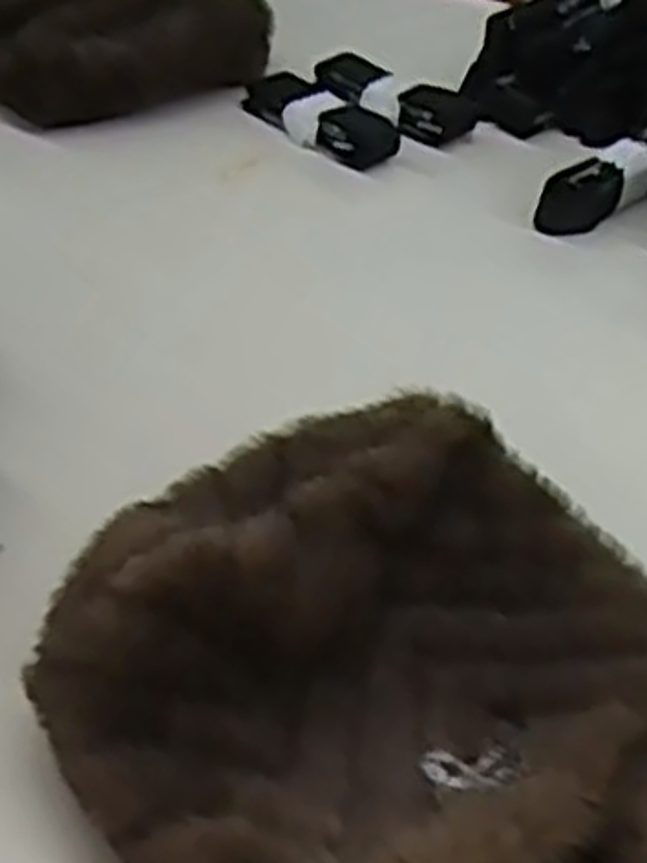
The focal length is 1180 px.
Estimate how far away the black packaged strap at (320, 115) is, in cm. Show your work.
Edges: (248, 85), (394, 156)
Actual size ≈ 15.4 cm
Size in the image = √((394 - 248)² + (156 - 85)²) = 162 px
Depth = focal length · actual size / size in the image = 1180 · 15.4 / 162 = 112.2 cm
